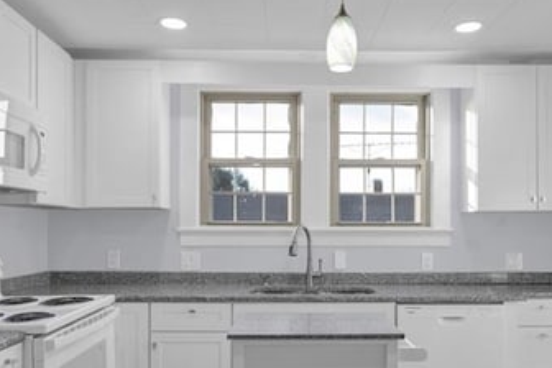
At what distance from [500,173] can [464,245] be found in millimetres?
571

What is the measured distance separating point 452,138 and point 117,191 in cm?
222

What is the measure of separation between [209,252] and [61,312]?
1547 mm

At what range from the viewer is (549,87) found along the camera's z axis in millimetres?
3751

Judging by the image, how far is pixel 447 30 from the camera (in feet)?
11.3

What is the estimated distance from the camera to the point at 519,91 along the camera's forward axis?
377cm

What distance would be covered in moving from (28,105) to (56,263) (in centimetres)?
146

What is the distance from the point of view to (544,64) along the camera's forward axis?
384cm

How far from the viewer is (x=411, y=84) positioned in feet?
13.1

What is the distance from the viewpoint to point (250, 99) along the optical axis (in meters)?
4.21

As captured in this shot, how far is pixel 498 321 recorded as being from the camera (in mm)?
3290

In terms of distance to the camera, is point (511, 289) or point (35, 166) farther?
point (511, 289)

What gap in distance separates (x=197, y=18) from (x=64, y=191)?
1.25 meters

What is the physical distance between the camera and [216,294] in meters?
3.45

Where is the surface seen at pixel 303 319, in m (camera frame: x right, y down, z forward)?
(0.11, 0.54, 2.34)

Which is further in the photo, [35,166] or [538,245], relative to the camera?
[538,245]

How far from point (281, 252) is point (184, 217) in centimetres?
69

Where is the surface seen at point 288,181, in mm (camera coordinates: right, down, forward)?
(92, -11, 4176)

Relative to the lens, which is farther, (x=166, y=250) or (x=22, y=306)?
(x=166, y=250)

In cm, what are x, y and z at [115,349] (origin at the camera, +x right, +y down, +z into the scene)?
(-88, 92, 335)

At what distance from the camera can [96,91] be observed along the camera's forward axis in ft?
12.8
